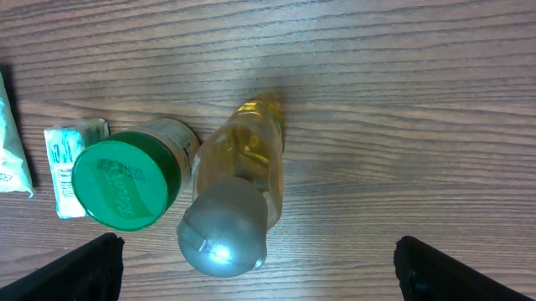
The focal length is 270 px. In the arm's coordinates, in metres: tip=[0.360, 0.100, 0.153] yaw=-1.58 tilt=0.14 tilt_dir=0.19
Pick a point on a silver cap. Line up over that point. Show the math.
Silver cap: pixel (223, 226)
Spot straight below the gripper: (264, 248)
Offset right in the image: about -0.013 m
Offset up in the image: about 0.012 m
Image right, in the arm's axes = (cos(yaw), sin(yaw)) = (cos(-1.58), sin(-1.58)) = (-0.009, -1.000)
Image up, in the arm's axes = (-sin(yaw), cos(yaw)) = (1.000, -0.009)
Move = offset right * image right + offset up * image up = -0.013 * (-0.009, -1.000) + 0.012 * (1.000, -0.009) = (0.012, 0.013) m
New position = tip + move = (0.360, 0.100) + (0.012, 0.013) = (0.372, 0.113) m
Length of the move = sqrt(0.012^2 + 0.013^2) = 0.018 m
Lined up already (within 0.02 m)? 0.018 < 0.02, so yes
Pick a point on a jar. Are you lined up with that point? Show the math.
Jar: pixel (126, 181)
Spot straight below the gripper: (264, 248)
Offset right in the image: about -0.093 m
Offset up in the image: about -0.010 m, ignoring height (the point only appears above the landing spot because of the viewpoint)
Image right, in the arm's axes = (cos(yaw), sin(yaw)) = (cos(-1.58), sin(-1.58)) = (-0.009, -1.000)
Image up, in the arm's axes = (-sin(yaw), cos(yaw)) = (1.000, -0.009)
Move = offset right * image right + offset up * image up = -0.093 * (-0.009, -1.000) + (-0.010) * (1.000, -0.009) = (-0.009, 0.093) m
New position = tip + move = (0.360, 0.100) + (-0.009, 0.093) = (0.351, 0.193) m
Length of the move = sqrt((-0.009)^2 + 0.093^2) = 0.093 m
Lined up (within 0.02 m)? 0.093 >= 0.02, so no
